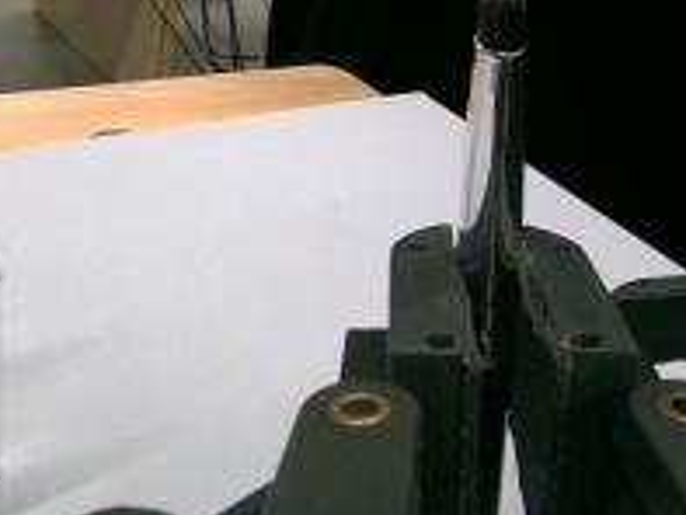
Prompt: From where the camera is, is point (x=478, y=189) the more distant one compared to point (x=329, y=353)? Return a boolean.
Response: false

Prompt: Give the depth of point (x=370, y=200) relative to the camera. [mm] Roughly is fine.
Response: Point (x=370, y=200) sits about 464 mm away.

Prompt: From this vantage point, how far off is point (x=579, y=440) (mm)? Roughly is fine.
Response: About 76 mm from the camera.

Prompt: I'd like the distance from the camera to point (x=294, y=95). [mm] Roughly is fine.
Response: The depth is 608 mm.

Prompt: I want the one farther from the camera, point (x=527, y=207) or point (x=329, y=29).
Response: Point (x=329, y=29) is the farther one.

